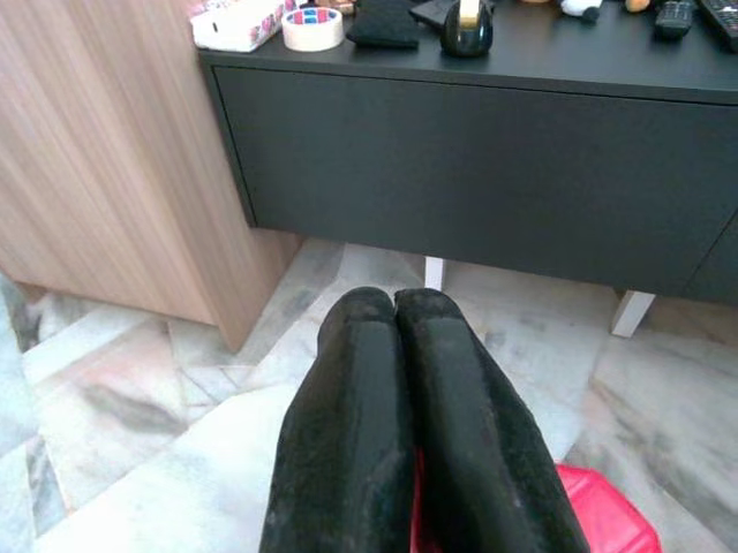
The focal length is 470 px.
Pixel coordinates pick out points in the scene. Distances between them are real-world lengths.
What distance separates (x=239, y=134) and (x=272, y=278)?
38.2cm

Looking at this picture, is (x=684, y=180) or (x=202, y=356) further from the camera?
(x=202, y=356)

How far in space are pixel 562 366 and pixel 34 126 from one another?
3.161 ft

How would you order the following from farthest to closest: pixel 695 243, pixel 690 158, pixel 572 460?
pixel 572 460
pixel 695 243
pixel 690 158

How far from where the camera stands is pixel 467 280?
1083 mm

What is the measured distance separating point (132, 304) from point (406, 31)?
74.1 centimetres

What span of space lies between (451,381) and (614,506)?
1.186 ft

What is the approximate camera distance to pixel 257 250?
0.972 m

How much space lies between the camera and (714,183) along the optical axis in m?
0.604

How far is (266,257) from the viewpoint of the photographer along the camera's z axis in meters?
1.014

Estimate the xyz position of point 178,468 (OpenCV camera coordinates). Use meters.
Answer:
(-0.335, 0.344, 0.819)

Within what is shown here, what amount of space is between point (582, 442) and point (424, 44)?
2.303 ft

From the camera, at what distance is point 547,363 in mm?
922

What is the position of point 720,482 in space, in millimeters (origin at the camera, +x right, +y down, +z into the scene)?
(562, 338, 756)

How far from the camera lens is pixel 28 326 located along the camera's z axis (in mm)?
1060

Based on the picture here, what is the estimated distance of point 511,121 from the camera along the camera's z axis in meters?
0.622

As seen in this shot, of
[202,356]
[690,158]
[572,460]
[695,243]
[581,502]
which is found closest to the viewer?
[581,502]

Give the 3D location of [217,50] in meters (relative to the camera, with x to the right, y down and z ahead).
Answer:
(-0.220, -0.320, 0.677)

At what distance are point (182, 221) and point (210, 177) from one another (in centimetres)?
9.3

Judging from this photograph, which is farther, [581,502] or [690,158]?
[690,158]

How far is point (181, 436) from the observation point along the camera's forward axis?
2.819 ft

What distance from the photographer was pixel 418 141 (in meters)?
0.682

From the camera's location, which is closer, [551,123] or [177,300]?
[551,123]
